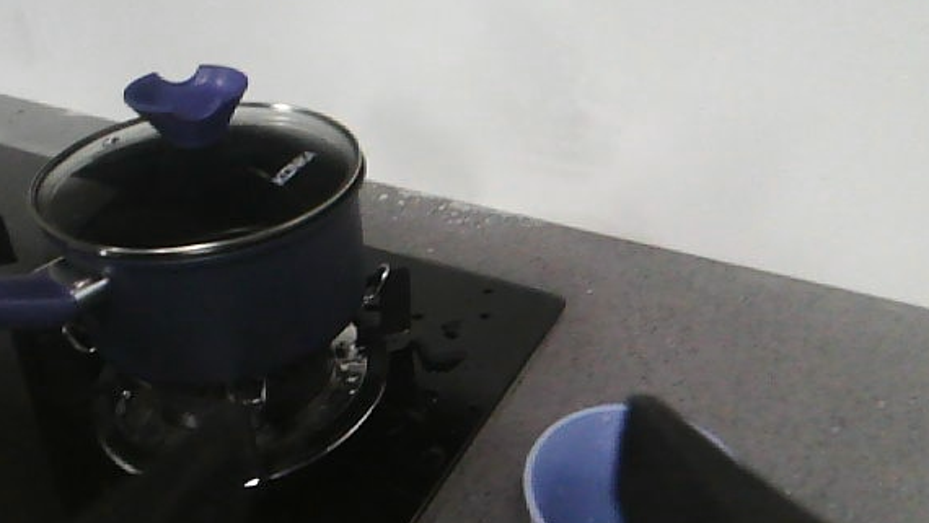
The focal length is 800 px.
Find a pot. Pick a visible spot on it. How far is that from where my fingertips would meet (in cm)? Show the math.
Where the fingertips would meet: pixel (453, 457), depth ≈ 11.7 cm
Pot: pixel (266, 289), depth ≈ 39.3 cm
Ahead = object depth - fingertip depth = 39.3 - 11.7 = 27.6 cm
Right of the fingertips ≈ -8.5 cm
Down from the fingertips ≈ -0.6 cm
Distance = √(ahead² + right² + down²) = √(27.6² + (-8.5)² + (-0.6)²) = 28.9 cm
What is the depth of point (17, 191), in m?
0.711
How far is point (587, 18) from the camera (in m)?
0.565
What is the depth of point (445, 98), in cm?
65.5
